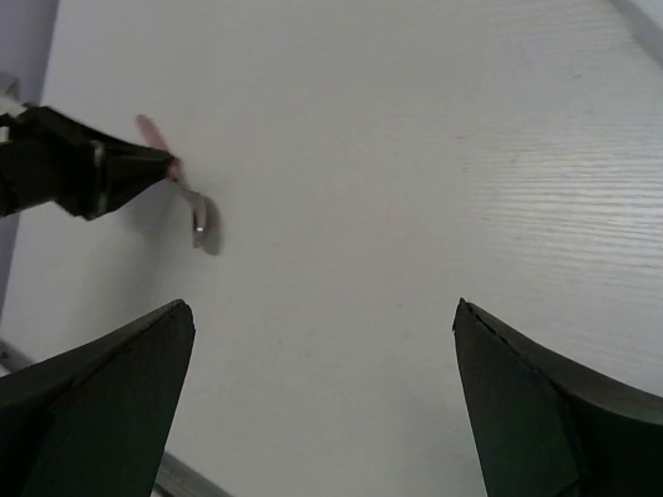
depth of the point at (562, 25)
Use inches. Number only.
11.1
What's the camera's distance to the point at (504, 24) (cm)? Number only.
30.5
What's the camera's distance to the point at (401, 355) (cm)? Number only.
31.8
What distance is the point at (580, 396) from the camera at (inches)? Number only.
3.0
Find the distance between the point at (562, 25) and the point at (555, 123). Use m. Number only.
0.060
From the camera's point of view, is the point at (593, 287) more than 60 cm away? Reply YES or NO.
NO
